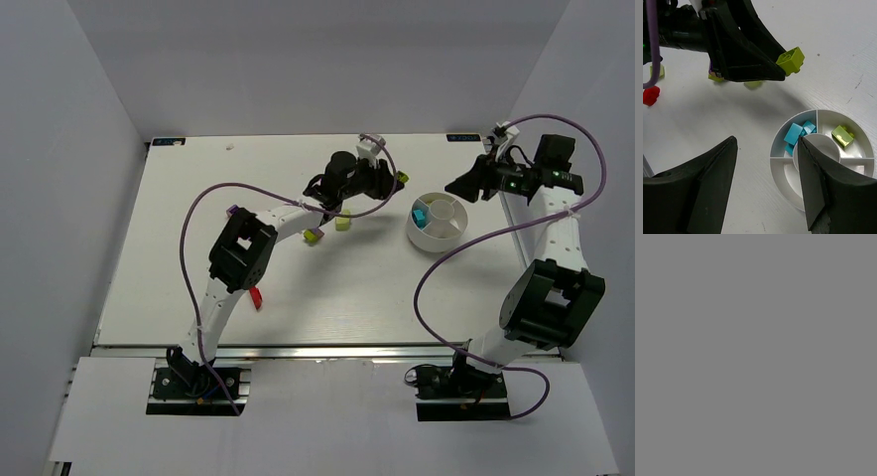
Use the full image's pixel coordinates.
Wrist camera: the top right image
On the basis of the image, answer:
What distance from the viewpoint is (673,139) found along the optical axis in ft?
1.68

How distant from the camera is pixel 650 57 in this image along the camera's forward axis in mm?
306

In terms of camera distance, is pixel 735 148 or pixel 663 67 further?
pixel 663 67

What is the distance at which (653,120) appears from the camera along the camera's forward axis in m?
0.56

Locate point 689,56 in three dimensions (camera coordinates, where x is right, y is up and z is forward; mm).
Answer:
(-209, 181, 587)

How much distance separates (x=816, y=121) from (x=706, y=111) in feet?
1.02

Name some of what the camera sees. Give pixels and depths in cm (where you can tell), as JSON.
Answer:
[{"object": "lime brick", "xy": [790, 60], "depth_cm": 24.6}, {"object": "white divided bowl", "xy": [856, 168]}, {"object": "red brick", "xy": [649, 95], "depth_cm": 56.5}, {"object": "blue bricks", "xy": [795, 133]}]

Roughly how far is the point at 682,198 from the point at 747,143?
35.9cm

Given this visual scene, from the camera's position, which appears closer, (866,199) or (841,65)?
(866,199)

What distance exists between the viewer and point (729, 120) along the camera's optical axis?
46.1cm

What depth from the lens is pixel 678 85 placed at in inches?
22.33

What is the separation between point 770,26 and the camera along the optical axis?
499 mm

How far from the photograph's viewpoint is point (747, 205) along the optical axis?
0.38 metres

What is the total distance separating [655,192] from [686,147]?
1.534 feet

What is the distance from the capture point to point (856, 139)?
0.29 metres

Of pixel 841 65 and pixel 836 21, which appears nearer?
pixel 841 65

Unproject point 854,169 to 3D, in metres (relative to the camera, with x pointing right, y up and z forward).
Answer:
(0.137, -0.076, 0.266)

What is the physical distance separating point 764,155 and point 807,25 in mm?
324
